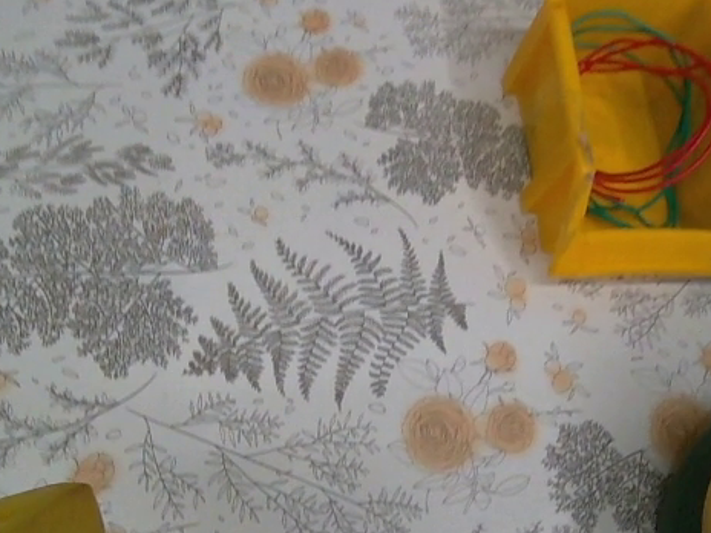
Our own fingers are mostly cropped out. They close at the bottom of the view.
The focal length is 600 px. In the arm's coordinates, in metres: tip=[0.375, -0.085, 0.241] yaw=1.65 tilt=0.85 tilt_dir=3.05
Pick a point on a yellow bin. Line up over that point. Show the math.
Yellow bin: at (612, 123)
Where the gripper would land: (311, 520)
Error right in the picture ~ 0.196 m
Error up in the picture ~ 0.254 m
Picture right, in the arm's axes = (cos(yaw), sin(yaw)) = (cos(1.65), sin(1.65)) = (-0.079, 0.997)
Picture up, in the arm's axes = (-sin(yaw), cos(yaw)) = (-0.997, -0.079)
Move = error right * picture right + error up * picture up = 0.196 * (-0.079, 0.997) + 0.254 * (-0.997, -0.079) = (-0.269, 0.175) m
Target = tip + move = (0.375, -0.085) + (-0.269, 0.175) = (0.106, 0.090) m
Length of the move = sqrt((-0.269)**2 + 0.175**2) = 0.321 m
Lined up before moving (within 0.02 m)? 0.321 >= 0.02, so no
